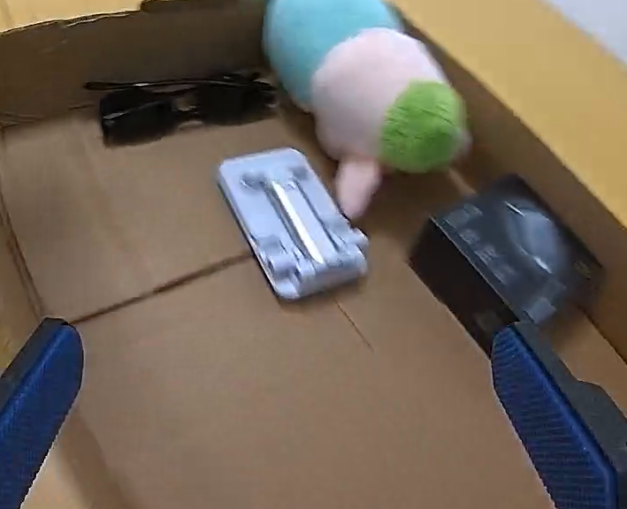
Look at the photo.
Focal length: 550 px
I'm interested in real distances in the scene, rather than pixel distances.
How far are the spot at pixel (518, 41) and the spot at pixel (210, 239) from each other?
20.7 inches

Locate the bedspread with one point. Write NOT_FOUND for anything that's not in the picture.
NOT_FOUND

How far away from the viewer does the grey folding phone stand sit? Write NOT_FOUND for anything that's not in the picture.
12.6 inches

What's the range from the camera to the spot at pixel (151, 405)?
10.2 inches

Locate a black box with one point. Write NOT_FOUND for anything that's not in the picture.
(508, 261)

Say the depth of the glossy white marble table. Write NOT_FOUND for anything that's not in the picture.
NOT_FOUND

